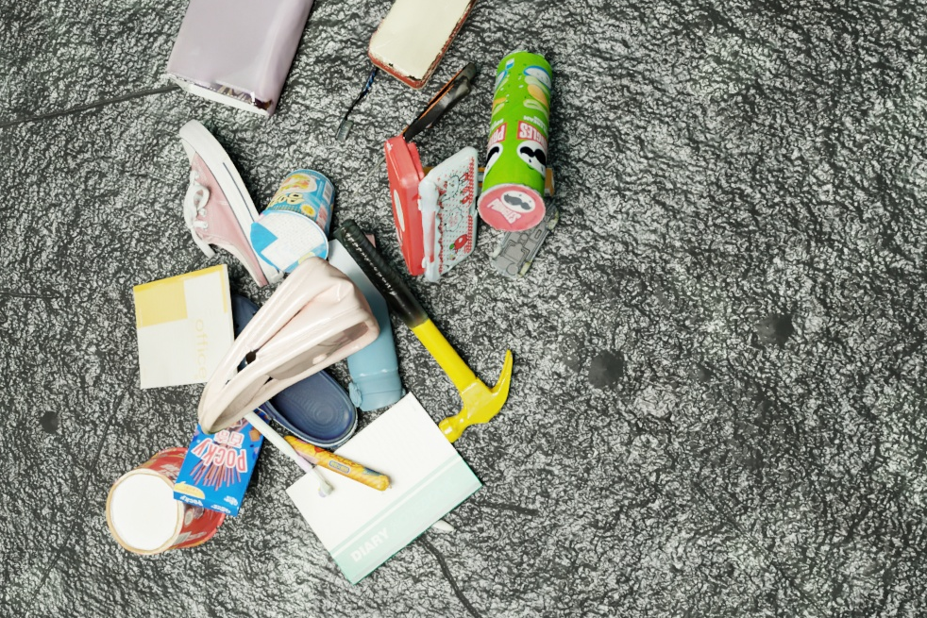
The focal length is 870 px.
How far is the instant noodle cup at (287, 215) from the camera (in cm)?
108.6
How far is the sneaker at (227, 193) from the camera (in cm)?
112.9
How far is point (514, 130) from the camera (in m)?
0.951
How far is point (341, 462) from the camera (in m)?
1.085
